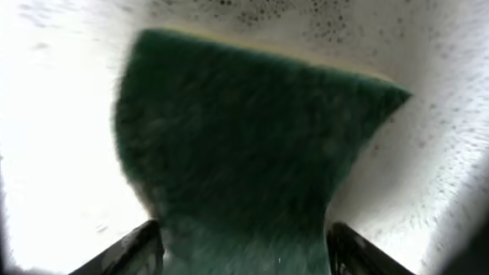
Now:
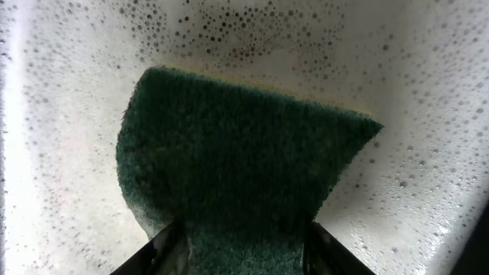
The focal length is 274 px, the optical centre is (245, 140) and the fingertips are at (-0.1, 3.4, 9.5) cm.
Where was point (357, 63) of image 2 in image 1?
[374, 22]
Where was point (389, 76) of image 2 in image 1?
[410, 31]
